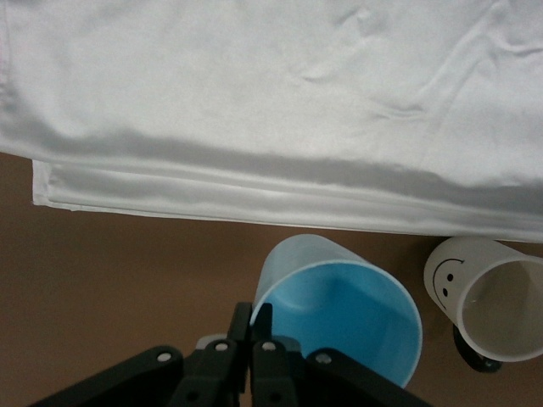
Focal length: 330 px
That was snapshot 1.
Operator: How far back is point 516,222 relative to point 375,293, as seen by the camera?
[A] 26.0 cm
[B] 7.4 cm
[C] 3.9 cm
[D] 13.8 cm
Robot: D
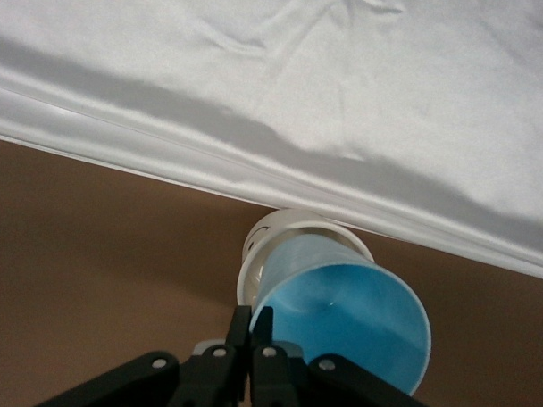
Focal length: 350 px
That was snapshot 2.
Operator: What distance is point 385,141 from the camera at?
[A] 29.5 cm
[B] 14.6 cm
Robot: A
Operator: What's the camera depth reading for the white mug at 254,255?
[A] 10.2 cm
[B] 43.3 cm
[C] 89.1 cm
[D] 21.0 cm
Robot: D
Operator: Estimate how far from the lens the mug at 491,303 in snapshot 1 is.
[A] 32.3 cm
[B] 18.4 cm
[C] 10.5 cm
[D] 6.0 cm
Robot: A
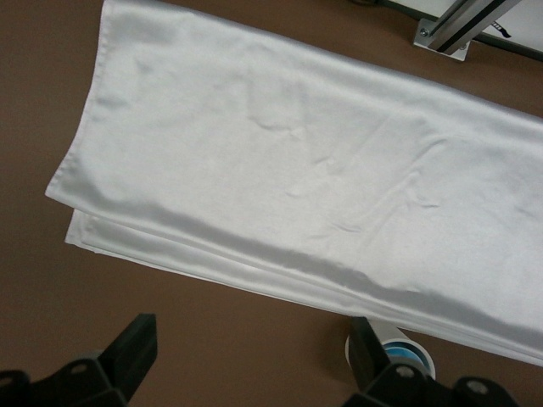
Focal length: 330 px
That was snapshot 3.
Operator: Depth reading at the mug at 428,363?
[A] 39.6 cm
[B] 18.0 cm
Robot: A
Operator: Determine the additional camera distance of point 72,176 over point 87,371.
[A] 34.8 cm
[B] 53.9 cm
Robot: A
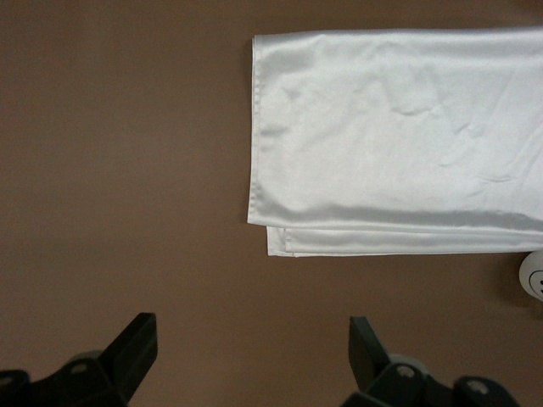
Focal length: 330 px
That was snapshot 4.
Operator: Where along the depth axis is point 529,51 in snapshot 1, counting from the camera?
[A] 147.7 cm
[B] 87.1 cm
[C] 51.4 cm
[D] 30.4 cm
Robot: D
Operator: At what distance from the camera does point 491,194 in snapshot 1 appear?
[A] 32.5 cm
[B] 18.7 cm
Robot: A
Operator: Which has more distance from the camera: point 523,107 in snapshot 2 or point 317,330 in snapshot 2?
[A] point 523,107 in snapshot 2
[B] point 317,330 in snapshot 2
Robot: A
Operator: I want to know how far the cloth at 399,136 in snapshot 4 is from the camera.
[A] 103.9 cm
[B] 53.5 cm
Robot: B
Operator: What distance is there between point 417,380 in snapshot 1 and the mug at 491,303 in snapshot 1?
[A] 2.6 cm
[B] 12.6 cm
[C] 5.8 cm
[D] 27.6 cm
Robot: B
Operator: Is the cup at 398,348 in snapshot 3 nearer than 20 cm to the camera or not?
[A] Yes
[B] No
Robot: B
